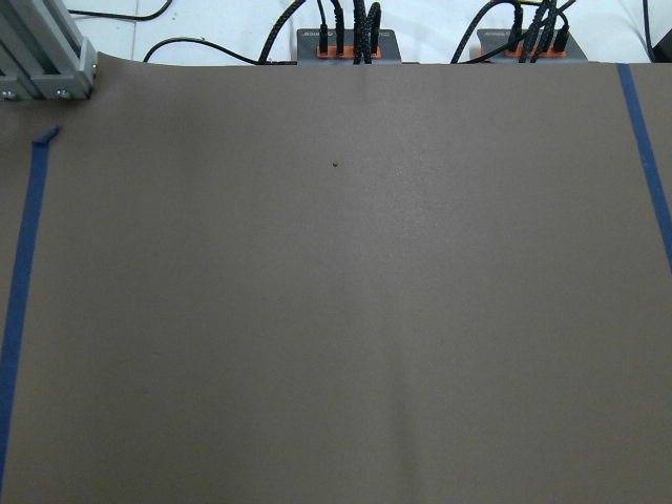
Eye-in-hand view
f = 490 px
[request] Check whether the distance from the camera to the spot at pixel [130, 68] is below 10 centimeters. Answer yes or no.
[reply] No
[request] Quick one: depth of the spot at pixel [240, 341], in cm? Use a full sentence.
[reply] The z-distance from the camera to the spot at pixel [240, 341] is 28 centimeters.
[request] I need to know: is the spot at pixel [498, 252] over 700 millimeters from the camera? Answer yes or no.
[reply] No
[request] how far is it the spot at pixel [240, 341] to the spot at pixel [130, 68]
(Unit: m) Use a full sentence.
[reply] Between the spot at pixel [240, 341] and the spot at pixel [130, 68], the distance is 0.21 meters.
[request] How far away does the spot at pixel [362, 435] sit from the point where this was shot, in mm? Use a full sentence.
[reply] From the lens, the spot at pixel [362, 435] is about 265 millimeters away.
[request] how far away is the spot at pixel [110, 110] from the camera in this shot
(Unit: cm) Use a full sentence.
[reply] From the lens, the spot at pixel [110, 110] is about 32 centimeters away.
